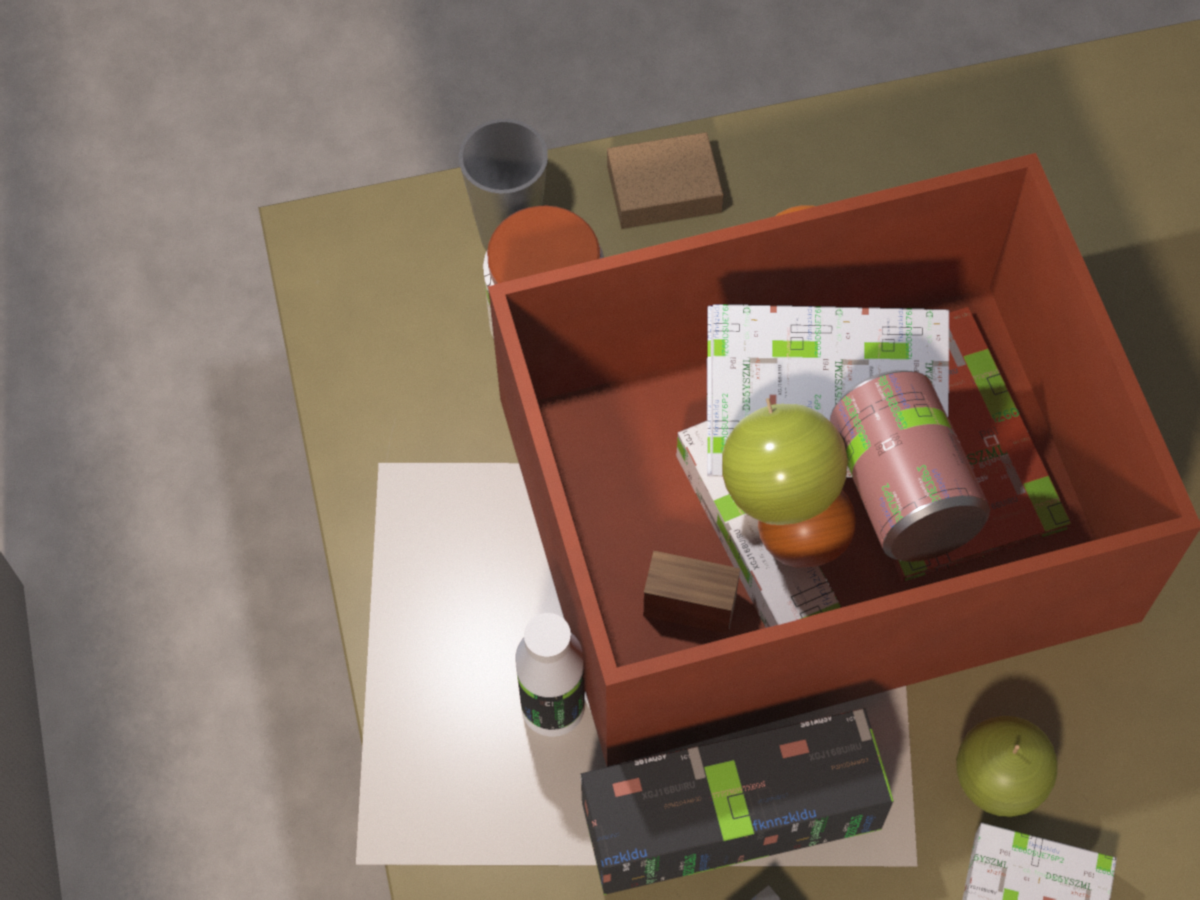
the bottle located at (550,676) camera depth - 1.36 m.
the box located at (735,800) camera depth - 1.36 m.
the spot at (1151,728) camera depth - 1.45 m.
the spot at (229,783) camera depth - 2.09 m.
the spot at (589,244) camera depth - 1.51 m.
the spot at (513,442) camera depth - 1.55 m.
